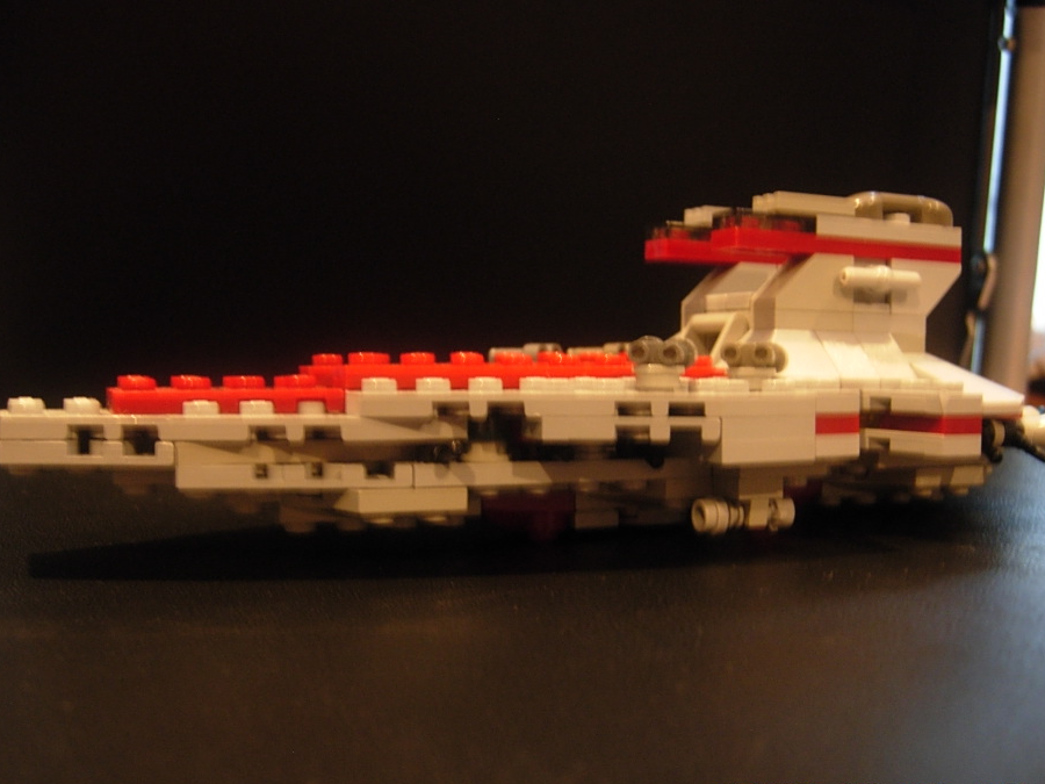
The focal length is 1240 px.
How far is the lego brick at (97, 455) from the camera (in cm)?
17.4
